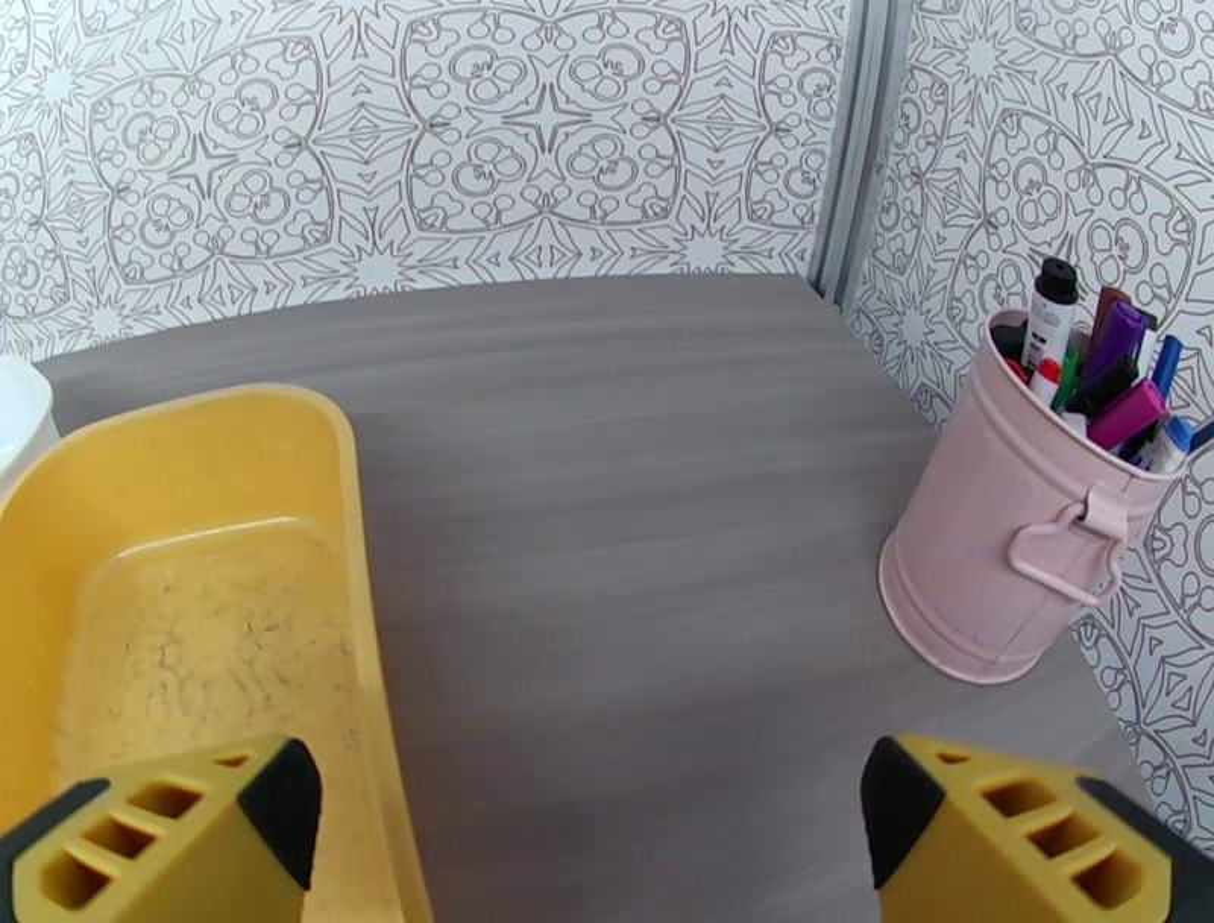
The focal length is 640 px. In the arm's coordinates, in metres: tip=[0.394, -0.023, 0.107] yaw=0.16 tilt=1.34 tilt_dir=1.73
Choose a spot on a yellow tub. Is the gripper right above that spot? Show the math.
Yellow tub: at (187, 594)
Where the gripper would land: (607, 893)
Offset right in the image ≈ -0.170 m
Offset up in the image ≈ 0.091 m
Image right, in the arm's axes = (cos(yaw), sin(yaw)) = (cos(0.16), sin(0.16)) = (0.987, 0.159)
Image up, in the arm's axes = (-sin(yaw), cos(yaw)) = (-0.159, 0.987)
Move = offset right * image right + offset up * image up = -0.170 * (0.987, 0.159) + 0.091 * (-0.159, 0.987) = (-0.182, 0.063) m
Target = tip + move = (0.394, -0.023) + (-0.182, 0.063) = (0.212, 0.040) m
Distance to move = sqrt((-0.182)^2 + 0.063^2) = 0.193 m
Lined up (within 0.02 m)? 0.193 >= 0.02, so no
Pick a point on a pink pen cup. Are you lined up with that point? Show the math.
Pink pen cup: at (1017, 524)
Where the gripper would land: (607, 893)
Offset right in the image ≈ 0.130 m
Offset up in the image ≈ 0.081 m
Image right, in the arm's axes = (cos(yaw), sin(yaw)) = (cos(0.16), sin(0.16)) = (0.987, 0.159)
Image up, in the arm's axes = (-sin(yaw), cos(yaw)) = (-0.159, 0.987)
Move = offset right * image right + offset up * image up = 0.130 * (0.987, 0.159) + 0.081 * (-0.159, 0.987) = (0.115, 0.101) m
Target = tip + move = (0.394, -0.023) + (0.115, 0.101) = (0.509, 0.078) m
Distance to move = sqrt(0.115^2 + 0.101^2) = 0.153 m
Lined up (within 0.02 m)? 0.153 >= 0.02, so no
